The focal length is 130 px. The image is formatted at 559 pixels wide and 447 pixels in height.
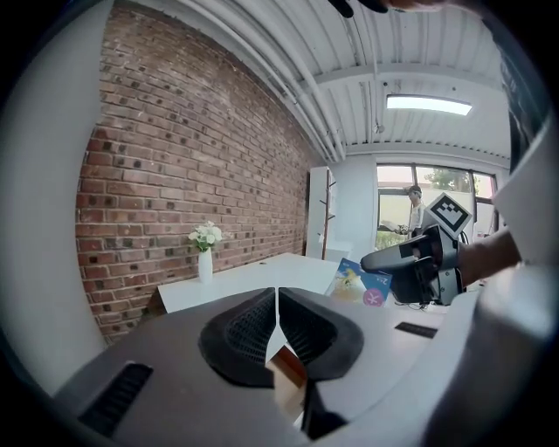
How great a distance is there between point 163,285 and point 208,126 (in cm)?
94.0

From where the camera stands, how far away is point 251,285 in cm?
68.2

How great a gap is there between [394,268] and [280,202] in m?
1.28

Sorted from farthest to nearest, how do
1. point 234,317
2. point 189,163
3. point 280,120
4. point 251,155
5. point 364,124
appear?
point 364,124
point 280,120
point 251,155
point 189,163
point 234,317

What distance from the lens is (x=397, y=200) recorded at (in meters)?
2.46

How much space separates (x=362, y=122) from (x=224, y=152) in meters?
2.59

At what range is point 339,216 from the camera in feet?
9.28

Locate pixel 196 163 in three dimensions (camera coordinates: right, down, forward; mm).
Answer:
(-454, -341, 639)

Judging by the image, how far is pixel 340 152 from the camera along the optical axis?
2298 millimetres

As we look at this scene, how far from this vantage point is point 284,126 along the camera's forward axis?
134.8 centimetres

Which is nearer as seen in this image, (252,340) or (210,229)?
(252,340)

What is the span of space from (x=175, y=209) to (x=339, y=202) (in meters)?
3.00

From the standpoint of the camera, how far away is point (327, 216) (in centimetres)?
146.7

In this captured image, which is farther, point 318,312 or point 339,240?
point 339,240

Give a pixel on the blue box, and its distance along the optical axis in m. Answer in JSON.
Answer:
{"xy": [361, 281], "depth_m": 0.170}

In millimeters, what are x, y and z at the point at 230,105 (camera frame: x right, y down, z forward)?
(-347, -870, 740)

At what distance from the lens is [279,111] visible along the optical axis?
1.26 meters

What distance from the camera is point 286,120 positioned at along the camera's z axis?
4.509 ft
